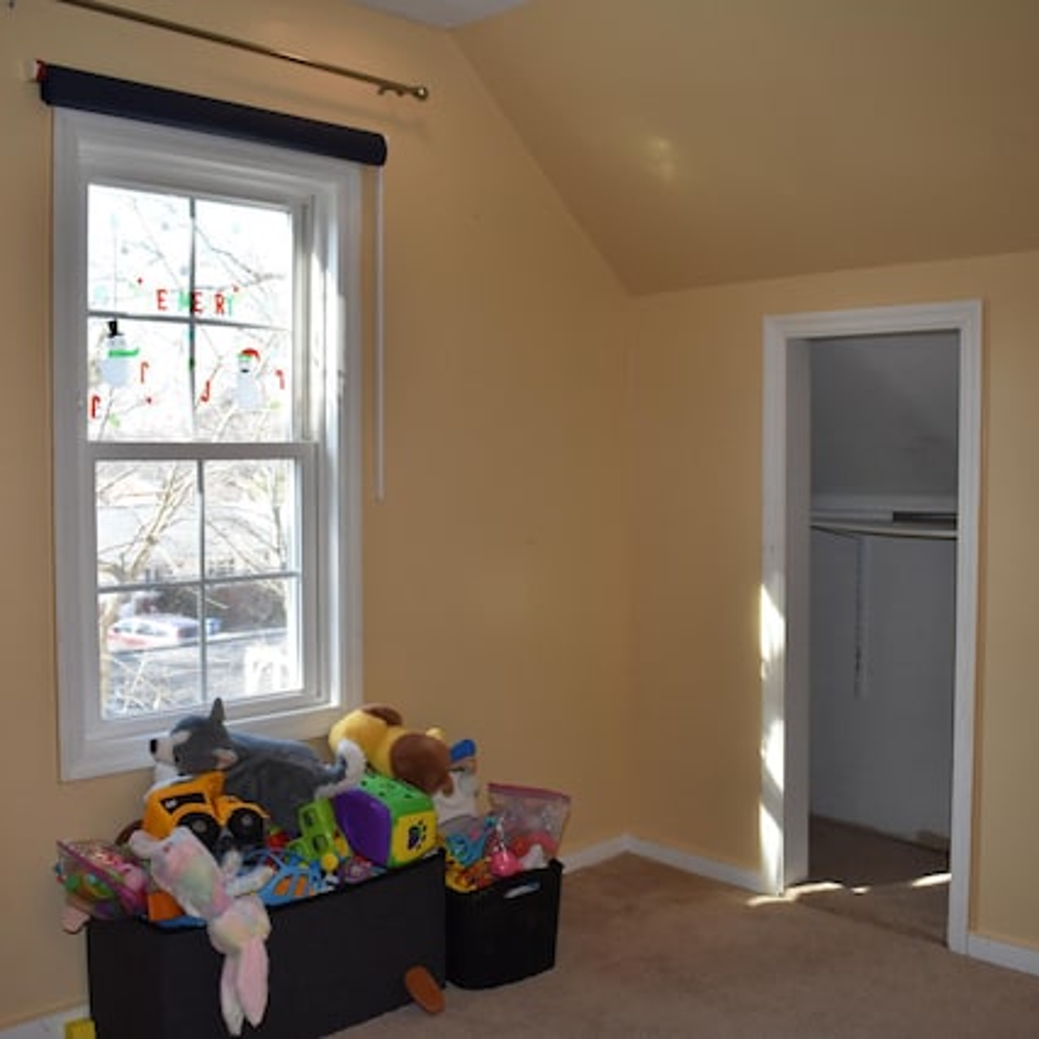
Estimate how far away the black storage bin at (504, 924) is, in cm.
326.2
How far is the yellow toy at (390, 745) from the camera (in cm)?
323.4
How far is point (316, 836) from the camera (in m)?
3.01
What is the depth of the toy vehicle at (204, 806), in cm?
284.0
